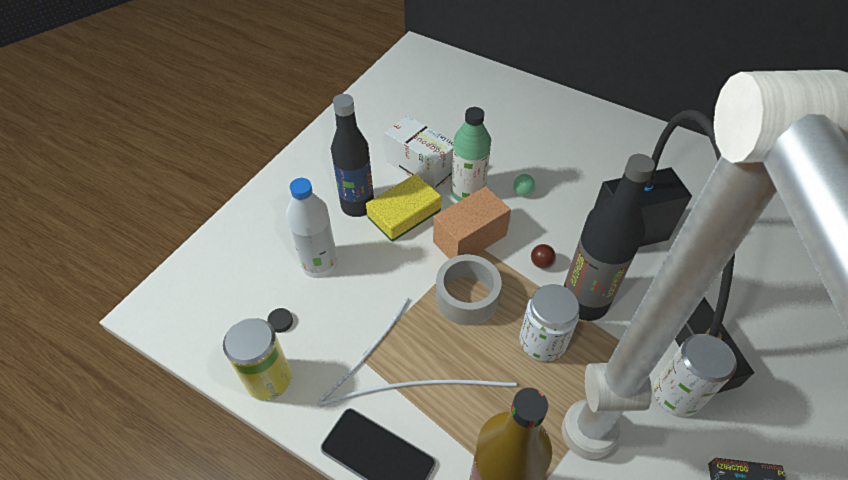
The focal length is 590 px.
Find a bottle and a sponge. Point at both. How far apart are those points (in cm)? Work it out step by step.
Bottle: at (515, 441), depth: about 54.3 cm
Sponge: at (403, 207), depth: about 98.8 cm
Offset in the image plane: about 26.8 cm
Depth offset = 98.8 - 54.3 = 44.5 cm
Total distance = sqrt(offset in the image plane^2 + depth offset^2) = sqrt(26.8^2 + 44.5^2) = 51.9 cm
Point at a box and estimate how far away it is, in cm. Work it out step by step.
Pixel: (471, 224)
Edge pixels: (436, 245), (506, 205)
Size in the image = sqrt((506 - 436)^2 + (245 - 205)^2) = 81 px
Physical size: about 13.1 cm
Depth = focal length * physical size / size in the image = 590 * 13.1 / 81 = 95.4 cm
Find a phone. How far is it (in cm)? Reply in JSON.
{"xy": [374, 450], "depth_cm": 77.4}
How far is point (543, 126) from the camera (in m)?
1.164
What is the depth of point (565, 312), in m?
0.782
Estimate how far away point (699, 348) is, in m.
0.737
